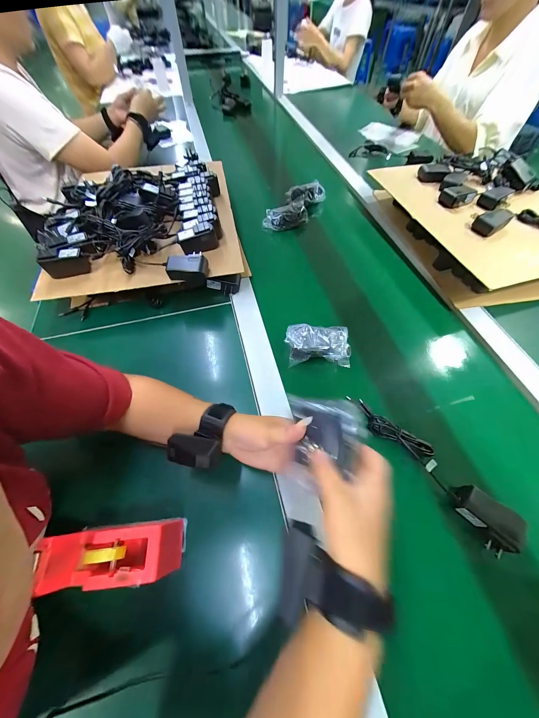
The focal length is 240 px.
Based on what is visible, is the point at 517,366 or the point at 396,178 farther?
the point at 396,178

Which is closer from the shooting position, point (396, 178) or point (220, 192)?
point (220, 192)

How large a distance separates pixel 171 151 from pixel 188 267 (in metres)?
0.953

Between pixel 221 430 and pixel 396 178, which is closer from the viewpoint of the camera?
pixel 221 430

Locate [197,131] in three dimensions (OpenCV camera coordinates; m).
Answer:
(-0.320, -1.009, 1.084)

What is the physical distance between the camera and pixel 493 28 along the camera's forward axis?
0.666 metres

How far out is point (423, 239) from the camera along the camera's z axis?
0.617 meters

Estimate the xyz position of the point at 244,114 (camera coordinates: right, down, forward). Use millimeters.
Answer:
(-123, -1184, 1182)

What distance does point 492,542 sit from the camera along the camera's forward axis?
12.12 inches

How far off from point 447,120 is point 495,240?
52.1 cm

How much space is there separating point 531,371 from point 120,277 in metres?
0.759

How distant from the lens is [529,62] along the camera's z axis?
665 mm

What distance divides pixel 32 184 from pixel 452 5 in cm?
258.8

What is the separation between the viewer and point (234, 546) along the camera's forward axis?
474 millimetres

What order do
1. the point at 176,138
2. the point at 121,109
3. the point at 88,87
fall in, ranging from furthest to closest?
the point at 88,87 > the point at 176,138 > the point at 121,109

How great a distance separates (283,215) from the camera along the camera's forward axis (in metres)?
0.643

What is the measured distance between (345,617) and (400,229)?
80.4 cm

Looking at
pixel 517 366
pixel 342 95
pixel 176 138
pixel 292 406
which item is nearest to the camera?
pixel 292 406

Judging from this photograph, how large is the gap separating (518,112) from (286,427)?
3.850 feet

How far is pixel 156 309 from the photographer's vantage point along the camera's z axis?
1.695ft

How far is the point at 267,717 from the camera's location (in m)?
0.186

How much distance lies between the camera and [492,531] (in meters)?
0.306

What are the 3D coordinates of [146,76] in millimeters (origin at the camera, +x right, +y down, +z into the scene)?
(-716, -1652, 1429)
